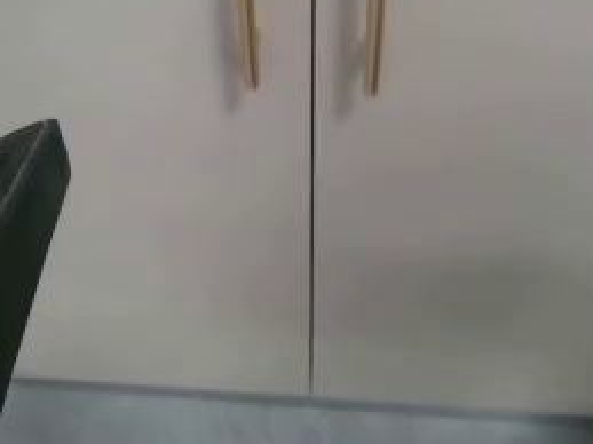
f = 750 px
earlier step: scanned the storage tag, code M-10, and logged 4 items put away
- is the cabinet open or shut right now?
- it's shut, with only a thin gap down the middle.
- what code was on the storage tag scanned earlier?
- M-10
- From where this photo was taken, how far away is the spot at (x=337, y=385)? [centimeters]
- The scene depth at the spot at (x=337, y=385) is 77.0 cm.
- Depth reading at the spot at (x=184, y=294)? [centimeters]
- The range from the camera to the spot at (x=184, y=294) is 67.1 cm.
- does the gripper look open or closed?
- it looks open, since the finger in view is well off to the side.
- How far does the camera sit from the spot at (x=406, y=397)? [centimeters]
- Seen from the camera, the spot at (x=406, y=397) lies at a depth of 77.6 cm.
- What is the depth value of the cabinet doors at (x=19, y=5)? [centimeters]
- In this image, the depth of the cabinet doors at (x=19, y=5) is roughly 46.3 cm.
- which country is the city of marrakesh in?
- marrakesh is in morocco.
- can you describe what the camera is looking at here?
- it's a close view of two plain, pale cabinet doors side by side, each with a gold-coloured bar handle near the top. a greyish surface runs along the bottom, and a dark gripper finger pokes in from the left.
